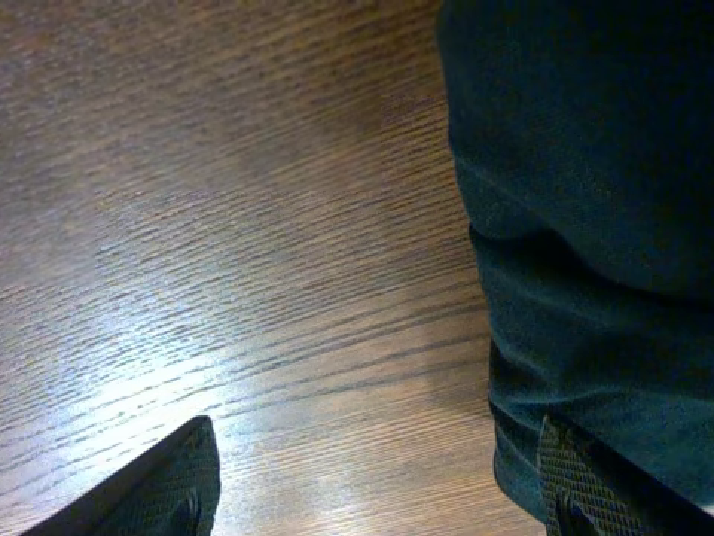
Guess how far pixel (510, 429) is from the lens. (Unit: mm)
119 millimeters
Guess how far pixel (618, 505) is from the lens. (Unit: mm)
63 millimeters
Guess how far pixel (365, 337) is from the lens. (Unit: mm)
148 millimeters
